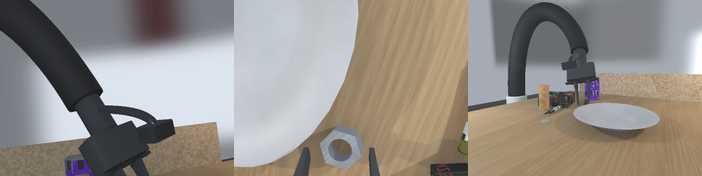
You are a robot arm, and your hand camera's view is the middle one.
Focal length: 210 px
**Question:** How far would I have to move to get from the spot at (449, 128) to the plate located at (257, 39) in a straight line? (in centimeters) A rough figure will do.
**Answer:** approximately 16 cm

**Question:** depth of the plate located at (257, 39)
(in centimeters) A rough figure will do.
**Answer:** approximately 15 cm

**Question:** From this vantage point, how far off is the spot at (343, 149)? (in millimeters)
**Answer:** approximately 148 mm

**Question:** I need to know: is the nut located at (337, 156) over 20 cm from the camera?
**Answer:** no

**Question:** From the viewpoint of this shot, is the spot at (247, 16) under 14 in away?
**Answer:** yes

